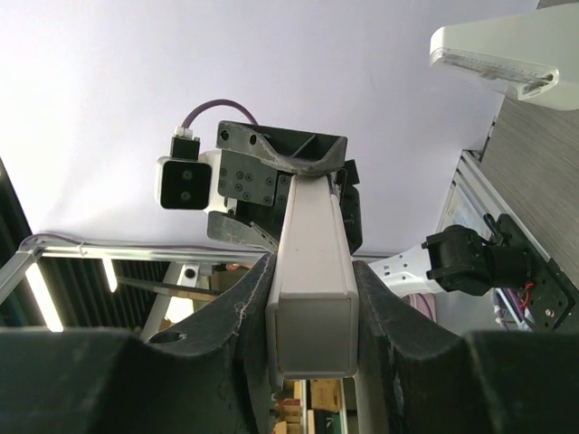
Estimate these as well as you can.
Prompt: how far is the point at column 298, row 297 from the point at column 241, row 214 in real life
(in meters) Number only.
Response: 0.212

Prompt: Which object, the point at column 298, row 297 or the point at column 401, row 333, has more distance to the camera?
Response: point at column 298, row 297

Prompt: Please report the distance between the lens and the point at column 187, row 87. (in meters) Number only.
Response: 0.721

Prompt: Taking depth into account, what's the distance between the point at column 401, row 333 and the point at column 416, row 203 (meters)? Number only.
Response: 0.828

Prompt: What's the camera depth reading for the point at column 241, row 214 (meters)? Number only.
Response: 0.317

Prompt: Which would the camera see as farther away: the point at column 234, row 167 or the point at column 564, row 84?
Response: point at column 564, row 84

